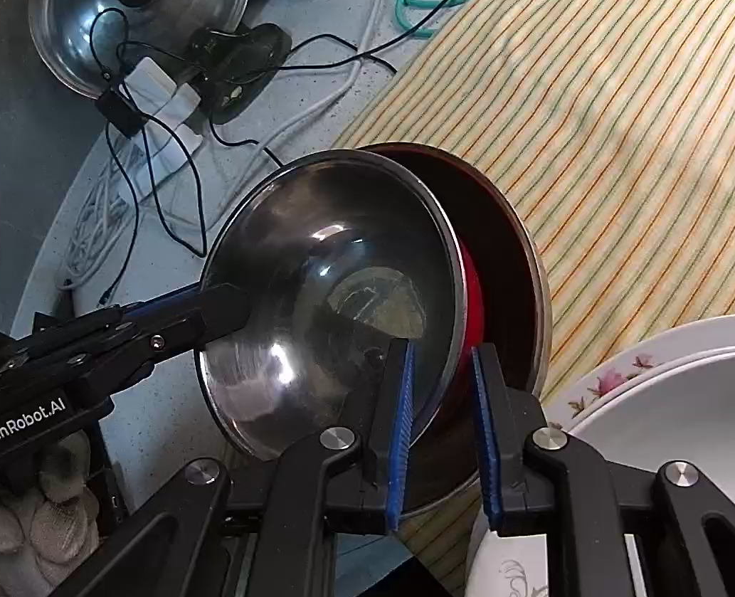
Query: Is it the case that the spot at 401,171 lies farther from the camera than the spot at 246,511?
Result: yes
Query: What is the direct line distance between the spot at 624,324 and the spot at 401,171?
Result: approx. 11.7 centimeters
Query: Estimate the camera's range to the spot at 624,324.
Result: approx. 16.8 centimeters
